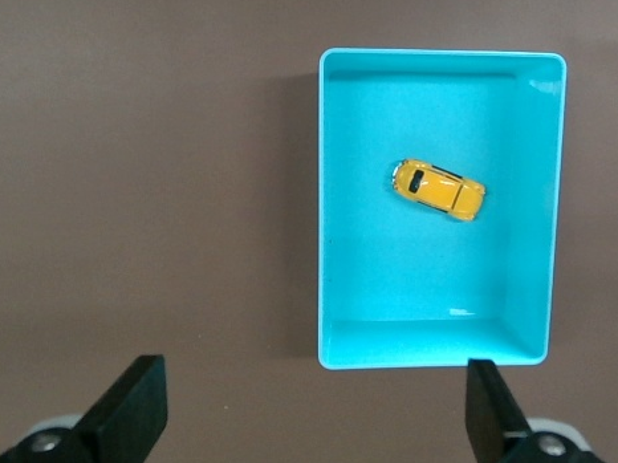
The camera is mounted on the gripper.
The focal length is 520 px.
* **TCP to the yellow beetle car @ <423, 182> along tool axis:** 420 mm.
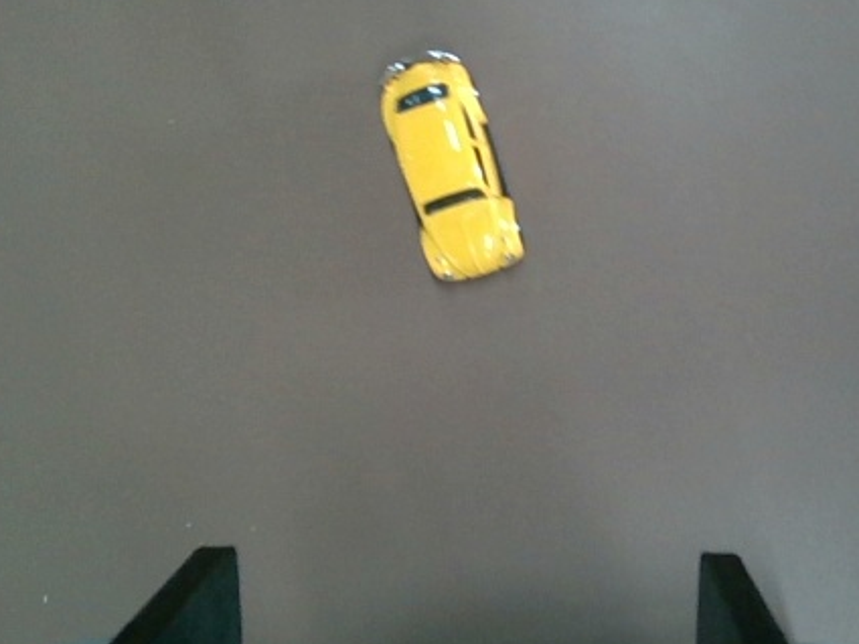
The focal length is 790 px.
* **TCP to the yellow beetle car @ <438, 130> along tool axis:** 207 mm.
